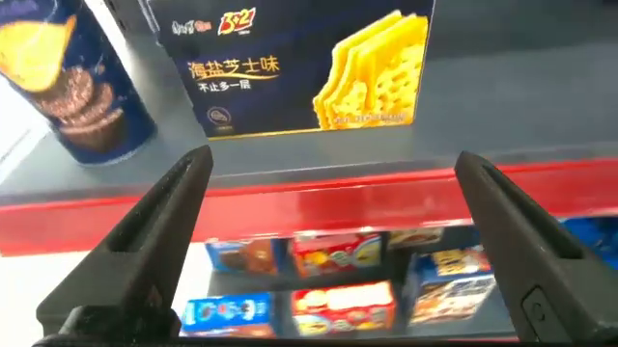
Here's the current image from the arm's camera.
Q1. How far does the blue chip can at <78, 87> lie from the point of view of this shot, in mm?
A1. The depth is 197 millimeters.

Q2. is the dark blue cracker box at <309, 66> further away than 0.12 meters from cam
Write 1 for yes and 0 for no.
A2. 1

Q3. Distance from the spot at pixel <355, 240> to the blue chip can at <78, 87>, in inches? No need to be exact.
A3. Estimated: 16 inches.

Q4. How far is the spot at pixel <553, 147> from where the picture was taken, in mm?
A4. Around 208 millimeters.

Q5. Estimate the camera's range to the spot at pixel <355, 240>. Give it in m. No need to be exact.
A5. Depth: 0.51 meters.

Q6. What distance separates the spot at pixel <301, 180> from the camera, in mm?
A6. About 215 millimeters from the camera.

